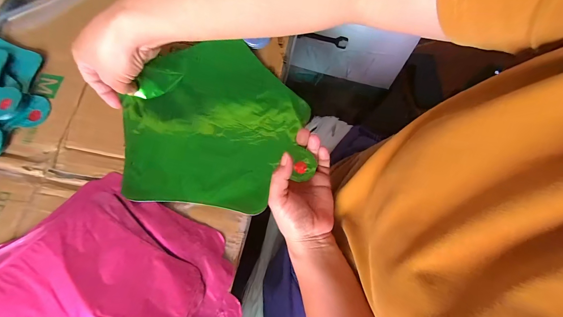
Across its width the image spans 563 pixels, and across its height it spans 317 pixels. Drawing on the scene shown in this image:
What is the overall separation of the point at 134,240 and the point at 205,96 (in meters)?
0.189

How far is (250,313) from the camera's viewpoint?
46.5 cm

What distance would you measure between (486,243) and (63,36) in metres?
0.520

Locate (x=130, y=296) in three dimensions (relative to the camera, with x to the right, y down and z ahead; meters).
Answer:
(-0.155, 0.142, 0.263)

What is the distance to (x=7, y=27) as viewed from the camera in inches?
14.49

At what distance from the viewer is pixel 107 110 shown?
0.332 m

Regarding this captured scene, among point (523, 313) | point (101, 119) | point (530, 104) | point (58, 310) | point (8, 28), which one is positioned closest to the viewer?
point (523, 313)

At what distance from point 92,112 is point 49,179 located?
9.4 centimetres

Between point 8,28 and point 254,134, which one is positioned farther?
point 8,28

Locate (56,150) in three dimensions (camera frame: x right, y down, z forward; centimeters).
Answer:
(-27.6, -0.9, 31.8)

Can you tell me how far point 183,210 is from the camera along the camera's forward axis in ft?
0.994

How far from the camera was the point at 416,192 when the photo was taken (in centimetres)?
19.3

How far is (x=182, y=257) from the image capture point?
282 mm

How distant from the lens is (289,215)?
0.279m

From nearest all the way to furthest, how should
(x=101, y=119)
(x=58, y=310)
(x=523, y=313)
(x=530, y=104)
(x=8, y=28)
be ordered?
1. (x=523, y=313)
2. (x=530, y=104)
3. (x=58, y=310)
4. (x=101, y=119)
5. (x=8, y=28)

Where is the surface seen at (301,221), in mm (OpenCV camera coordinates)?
(22, 69, 283)

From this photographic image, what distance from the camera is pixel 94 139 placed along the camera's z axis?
0.323 meters

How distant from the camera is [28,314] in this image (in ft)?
0.864

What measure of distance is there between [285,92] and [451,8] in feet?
0.670

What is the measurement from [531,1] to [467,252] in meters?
0.148

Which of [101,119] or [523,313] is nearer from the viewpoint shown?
[523,313]

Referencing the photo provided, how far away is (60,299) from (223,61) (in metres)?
0.321

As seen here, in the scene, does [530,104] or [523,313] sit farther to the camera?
[530,104]
